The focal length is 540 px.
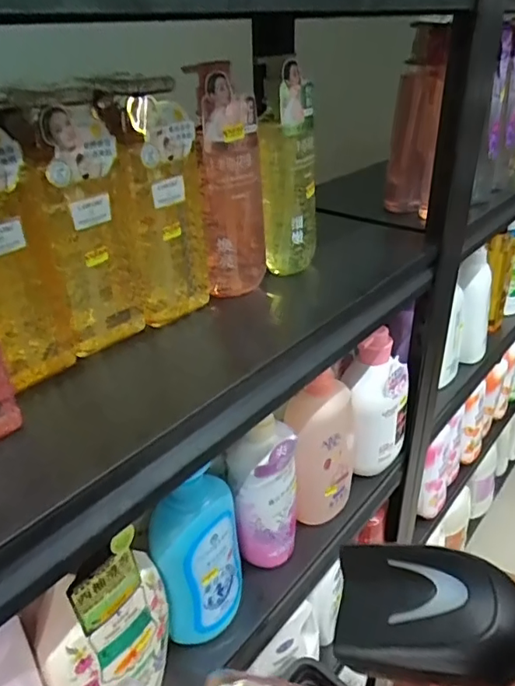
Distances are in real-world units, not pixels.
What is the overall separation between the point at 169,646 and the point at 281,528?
0.173 metres

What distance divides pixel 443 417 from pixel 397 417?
0.314 metres

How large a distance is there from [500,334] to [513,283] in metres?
0.128

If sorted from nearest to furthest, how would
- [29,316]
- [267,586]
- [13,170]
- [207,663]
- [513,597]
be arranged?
[513,597] < [13,170] < [29,316] < [207,663] < [267,586]

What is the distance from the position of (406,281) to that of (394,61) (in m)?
0.356

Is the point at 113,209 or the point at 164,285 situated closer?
the point at 113,209

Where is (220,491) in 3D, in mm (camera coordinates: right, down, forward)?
(-38, 154, 555)

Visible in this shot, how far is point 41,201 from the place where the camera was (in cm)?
40.4

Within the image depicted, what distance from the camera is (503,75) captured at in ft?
2.357

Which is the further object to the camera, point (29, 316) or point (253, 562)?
point (253, 562)

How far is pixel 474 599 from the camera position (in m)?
0.265

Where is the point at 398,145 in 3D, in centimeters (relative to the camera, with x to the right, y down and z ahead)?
(21.2, -29.6, 80.2)

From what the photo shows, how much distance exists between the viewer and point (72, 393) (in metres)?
0.446

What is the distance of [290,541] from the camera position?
0.661 meters

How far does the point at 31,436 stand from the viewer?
0.402 meters

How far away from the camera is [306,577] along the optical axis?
2.231 ft

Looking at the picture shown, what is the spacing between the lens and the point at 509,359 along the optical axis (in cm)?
130.4

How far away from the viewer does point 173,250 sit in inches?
20.26

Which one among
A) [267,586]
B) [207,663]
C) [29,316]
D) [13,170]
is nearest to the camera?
[13,170]

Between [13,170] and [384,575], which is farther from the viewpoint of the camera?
[13,170]

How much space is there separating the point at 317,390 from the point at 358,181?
41.5cm

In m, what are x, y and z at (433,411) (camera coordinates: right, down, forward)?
(0.326, 0.128, 0.992)

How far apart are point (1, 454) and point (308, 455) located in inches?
14.58
